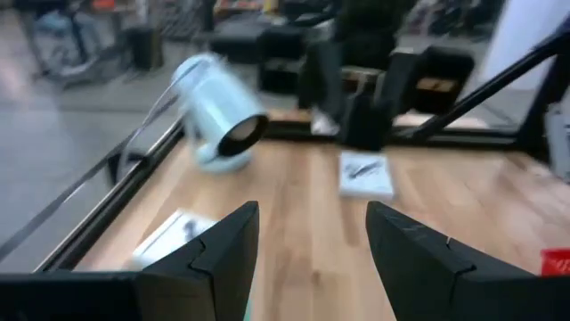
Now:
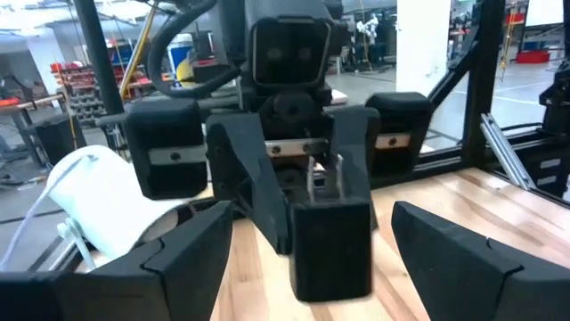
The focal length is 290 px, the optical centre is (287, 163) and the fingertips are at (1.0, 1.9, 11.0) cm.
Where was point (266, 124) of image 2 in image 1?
[345, 53]
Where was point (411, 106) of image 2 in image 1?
[456, 59]
